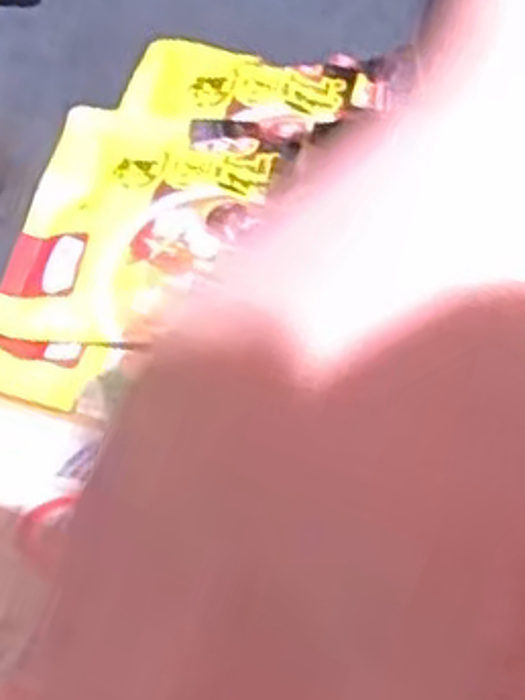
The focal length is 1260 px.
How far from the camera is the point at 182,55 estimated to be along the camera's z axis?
0.87 m

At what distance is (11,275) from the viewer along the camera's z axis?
0.77 metres

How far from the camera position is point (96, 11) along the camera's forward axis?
2.977ft

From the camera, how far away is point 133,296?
2.359ft

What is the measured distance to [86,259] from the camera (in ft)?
2.50

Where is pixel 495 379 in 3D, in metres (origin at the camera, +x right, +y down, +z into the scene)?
(0.027, 0.003, 0.147)

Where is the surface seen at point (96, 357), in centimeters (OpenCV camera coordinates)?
(-9.5, 0.3, 72.4)

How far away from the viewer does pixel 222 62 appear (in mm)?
859

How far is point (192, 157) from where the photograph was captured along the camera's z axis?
0.79m

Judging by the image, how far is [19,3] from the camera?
908mm

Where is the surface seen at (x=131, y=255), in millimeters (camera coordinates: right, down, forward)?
(-78, -57, 750)

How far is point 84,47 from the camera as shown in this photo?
0.89 meters
